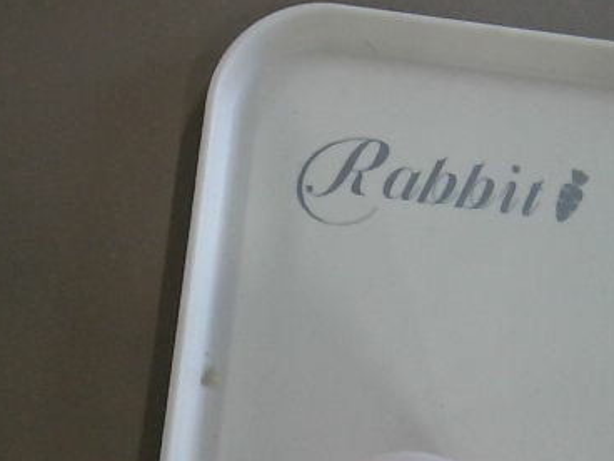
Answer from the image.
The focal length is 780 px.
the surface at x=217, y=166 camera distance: 225 mm
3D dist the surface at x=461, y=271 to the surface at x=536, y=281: 23 mm
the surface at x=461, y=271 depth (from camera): 232 mm
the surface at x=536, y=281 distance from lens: 235 mm
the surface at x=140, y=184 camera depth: 225 mm
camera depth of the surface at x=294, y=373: 220 mm
